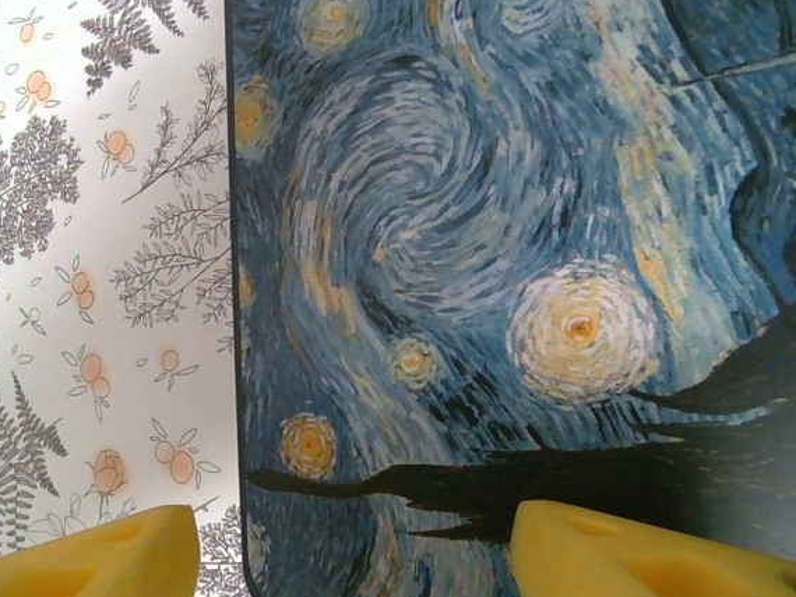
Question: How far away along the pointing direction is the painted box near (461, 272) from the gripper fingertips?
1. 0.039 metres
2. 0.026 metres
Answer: 2.

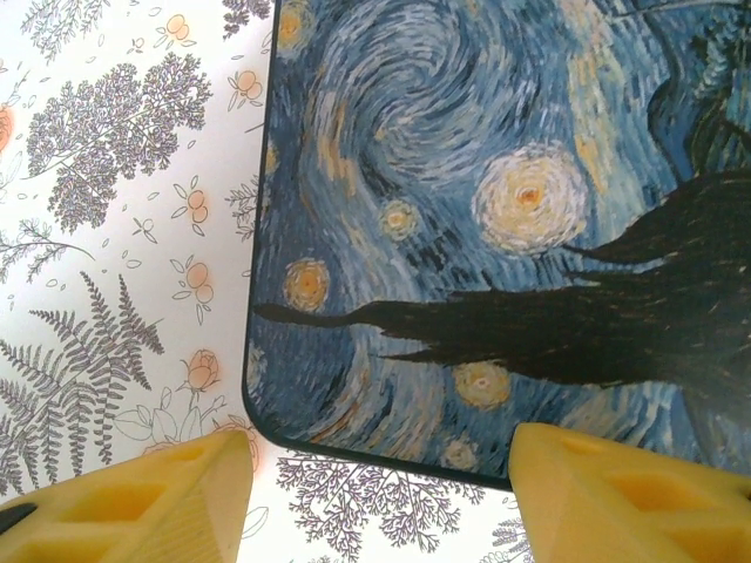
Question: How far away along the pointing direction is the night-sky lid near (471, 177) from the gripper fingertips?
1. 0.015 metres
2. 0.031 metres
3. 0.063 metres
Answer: 2.

